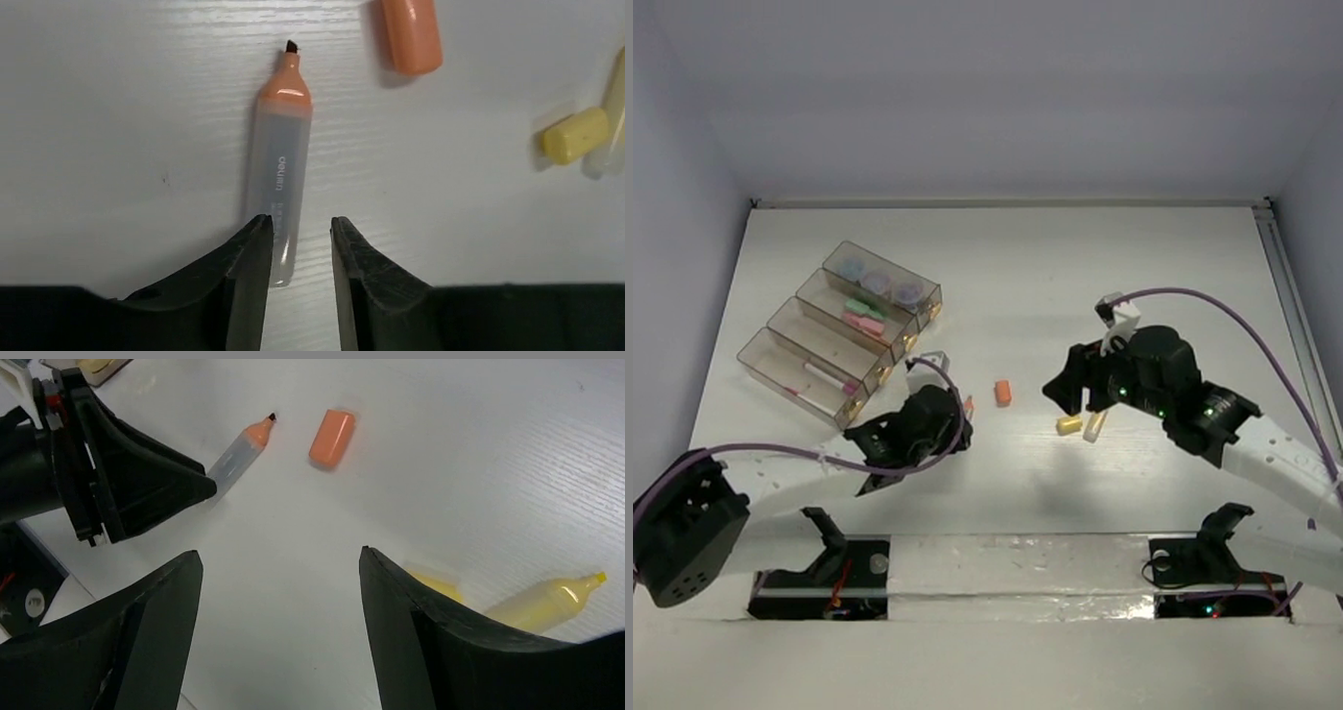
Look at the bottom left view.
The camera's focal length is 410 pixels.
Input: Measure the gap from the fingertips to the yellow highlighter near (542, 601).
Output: 179mm
